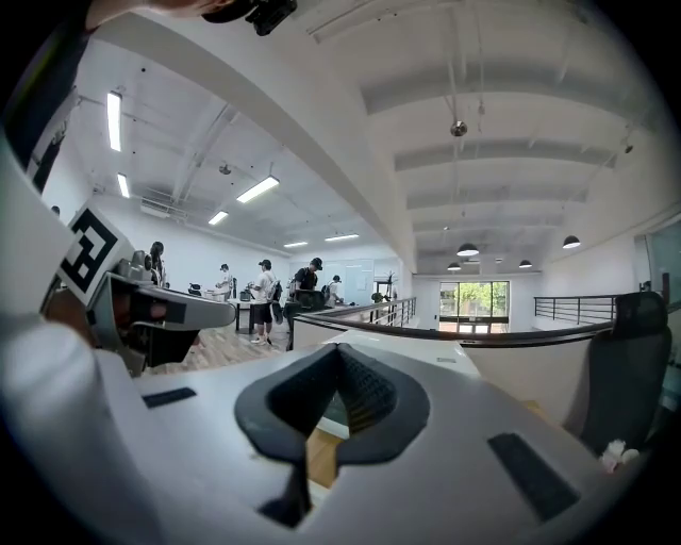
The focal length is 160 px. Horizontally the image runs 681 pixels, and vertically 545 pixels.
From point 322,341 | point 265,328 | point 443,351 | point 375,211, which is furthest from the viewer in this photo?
point 265,328

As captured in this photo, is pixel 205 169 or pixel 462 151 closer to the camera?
pixel 462 151

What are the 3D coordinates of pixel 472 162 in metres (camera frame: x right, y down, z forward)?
(2.532, -1.956, 2.213)

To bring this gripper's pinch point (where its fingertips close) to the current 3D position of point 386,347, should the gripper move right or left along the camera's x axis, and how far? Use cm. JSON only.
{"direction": "right", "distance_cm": 14.8}

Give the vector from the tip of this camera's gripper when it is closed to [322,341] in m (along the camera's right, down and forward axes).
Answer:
(-0.083, 0.349, 0.688)

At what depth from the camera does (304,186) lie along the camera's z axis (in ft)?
11.70

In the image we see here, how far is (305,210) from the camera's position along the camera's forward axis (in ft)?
15.25

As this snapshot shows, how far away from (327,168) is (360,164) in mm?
556

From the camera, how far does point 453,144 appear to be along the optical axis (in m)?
2.08

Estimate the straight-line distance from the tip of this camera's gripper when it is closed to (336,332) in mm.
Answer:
716

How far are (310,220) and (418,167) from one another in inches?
146.33

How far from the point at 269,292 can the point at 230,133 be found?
2.93 meters

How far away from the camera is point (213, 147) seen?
204.3 cm

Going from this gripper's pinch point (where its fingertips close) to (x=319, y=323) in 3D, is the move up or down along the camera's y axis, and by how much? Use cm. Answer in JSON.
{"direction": "down", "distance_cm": 26.7}

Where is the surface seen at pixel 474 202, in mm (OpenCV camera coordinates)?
(3195, -1483, 3027)

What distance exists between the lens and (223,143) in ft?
6.69

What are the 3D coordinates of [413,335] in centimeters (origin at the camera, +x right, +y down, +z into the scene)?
(31.0, 30.0, 61.2)

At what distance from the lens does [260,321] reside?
9.569 ft

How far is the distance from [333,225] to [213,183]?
12.168 feet

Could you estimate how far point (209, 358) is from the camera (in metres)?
1.81

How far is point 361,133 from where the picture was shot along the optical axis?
5.321ft

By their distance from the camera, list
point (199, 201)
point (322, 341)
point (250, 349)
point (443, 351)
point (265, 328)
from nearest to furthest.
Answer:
point (443, 351) → point (322, 341) → point (250, 349) → point (265, 328) → point (199, 201)

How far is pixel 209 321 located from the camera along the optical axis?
0.433ft

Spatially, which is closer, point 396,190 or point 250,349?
point 250,349

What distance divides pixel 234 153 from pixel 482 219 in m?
6.29

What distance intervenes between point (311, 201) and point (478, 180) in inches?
162.31
